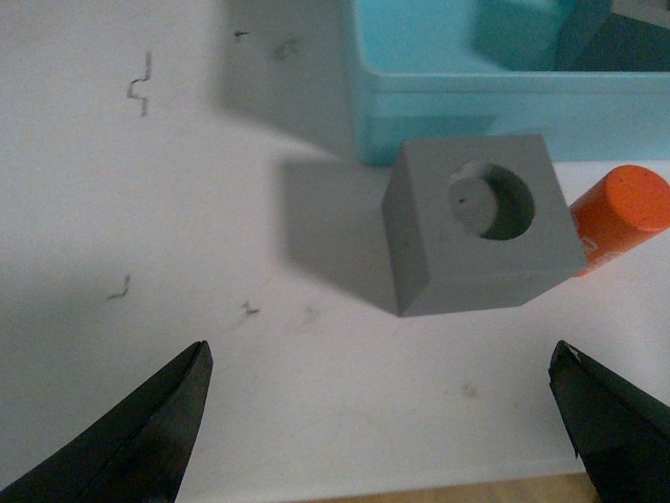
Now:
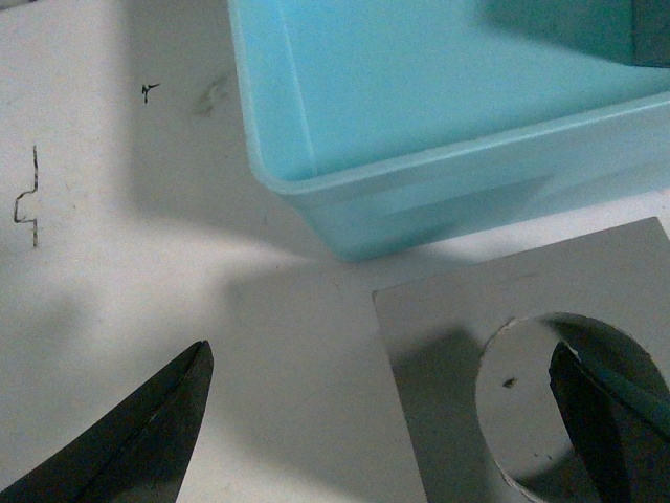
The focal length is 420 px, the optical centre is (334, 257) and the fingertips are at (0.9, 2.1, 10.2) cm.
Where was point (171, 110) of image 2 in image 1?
[255, 51]
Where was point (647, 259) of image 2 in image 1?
[533, 149]
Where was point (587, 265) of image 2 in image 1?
[507, 147]
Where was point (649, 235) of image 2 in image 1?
[536, 140]
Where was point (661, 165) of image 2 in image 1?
[555, 130]
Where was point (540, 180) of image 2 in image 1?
[492, 118]
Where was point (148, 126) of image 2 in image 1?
[237, 57]
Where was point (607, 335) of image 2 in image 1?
[509, 182]
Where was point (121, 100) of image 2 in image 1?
[219, 36]
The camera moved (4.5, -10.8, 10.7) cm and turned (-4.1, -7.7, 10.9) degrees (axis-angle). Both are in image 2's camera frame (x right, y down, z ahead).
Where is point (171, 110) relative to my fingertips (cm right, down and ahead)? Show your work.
Match in image 1: (255, 51)
Lens distortion: small
Corrected for the turn = (255, 51) rotated by (4.1, 7.7, -10.9) degrees = (269, 32)
Shift in x = 269 - 171 = 98 px
Pixels from centre = 269 - 334 = -65 px
Depth = (focal length × move right - pixels from centre × move ahead) / shift = (420 × 4.5 - (-65) × 10.7) / 98 = (1890 - (-695.5)) / 98 = 2585.5 / 98 = 26.4 cm
Right of the camera ≈ -10.4 cm
Down from the camera ≈ -9.3 cm
Offset = (right, down, depth) - fingertips = (-10.4, -9.3, 26.4) - (0.9, 2.1, 10.2) = (-11.3, -11.4, 16.2) cm
Would the fingertips close on that exact spot? no
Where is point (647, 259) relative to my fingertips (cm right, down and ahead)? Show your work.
Match in image 1: (533, 149)
Lens distortion: small
Corrected for the turn = (533, 149) rotated by (4.1, 7.7, -10.9) degrees = (583, 61)
Shift in y = 61 - 259 = -198 px
Pixels from centre = 61 - 257 = -196 px
Depth = (focal length × move down - pixels from centre × move ahead) / shift = (420 × (-10.8) - (-196) × 10.7) / (-198) = (-4536 - (-2097.2)) / (-198) = -2438.8 / (-198) = 12.3 cm
Right of the camera = (x - centre x) × depth / focal length = (647 - 334) × 12.3 / 420 = 9.2 cm
Down from the camera = (y - centre y) × depth / focal length = (259 - 257) × 12.3 / 420 = 0.1 cm
Offset = (right, down, depth) - fingertips = (9.2, 0.1, 12.3) - (0.9, 2.1, 10.2) = (8.3, -2.0, 2.1) cm
Would the fingertips close on that exact spot? no
